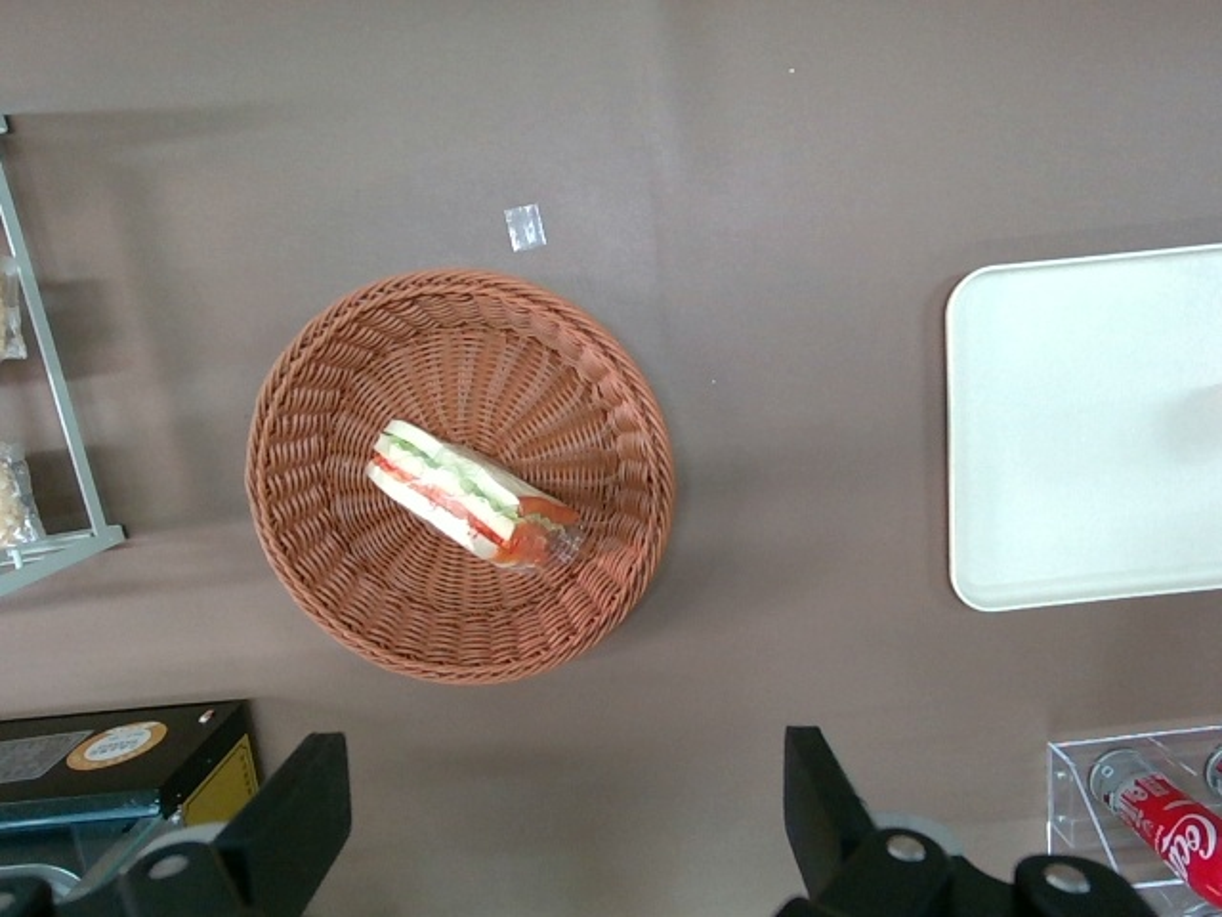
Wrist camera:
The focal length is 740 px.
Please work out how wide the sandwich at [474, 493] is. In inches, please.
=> That'd be about 2.1 in.
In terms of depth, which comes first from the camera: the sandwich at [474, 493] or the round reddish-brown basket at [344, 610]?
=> The sandwich is the nearer one.
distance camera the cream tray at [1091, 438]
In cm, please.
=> It's 55.9 cm away.
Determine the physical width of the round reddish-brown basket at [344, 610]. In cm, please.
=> Approximately 29.3 cm.
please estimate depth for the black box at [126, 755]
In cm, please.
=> Roughly 51.9 cm from the viewpoint.
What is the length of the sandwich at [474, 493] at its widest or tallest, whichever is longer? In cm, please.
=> Roughly 16.5 cm at its longest.
